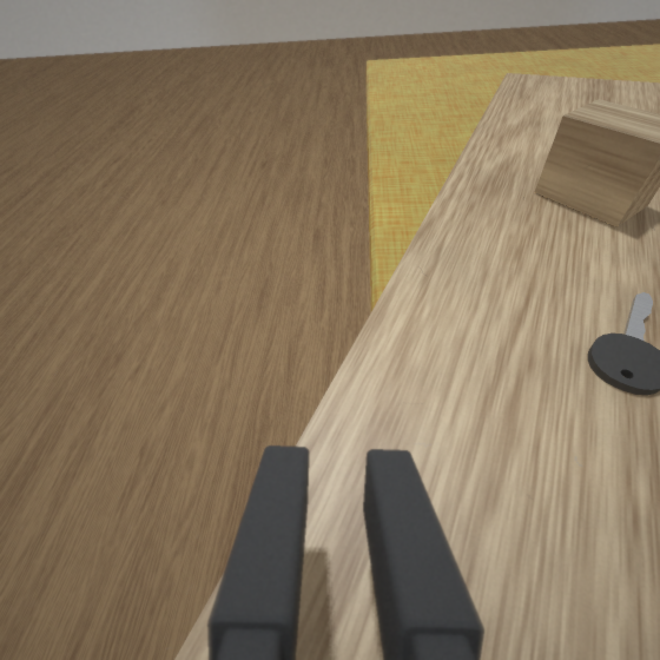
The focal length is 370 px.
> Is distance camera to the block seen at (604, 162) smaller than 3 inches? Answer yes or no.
No.
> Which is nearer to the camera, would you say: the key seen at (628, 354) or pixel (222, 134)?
The key seen at (628, 354).
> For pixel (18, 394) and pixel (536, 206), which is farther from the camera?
Pixel (18, 394).
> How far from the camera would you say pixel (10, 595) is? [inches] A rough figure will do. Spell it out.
Twenty-nine inches.
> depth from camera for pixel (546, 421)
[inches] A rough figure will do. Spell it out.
Five inches.
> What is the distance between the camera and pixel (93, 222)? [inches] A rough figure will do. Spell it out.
Sixty-five inches.
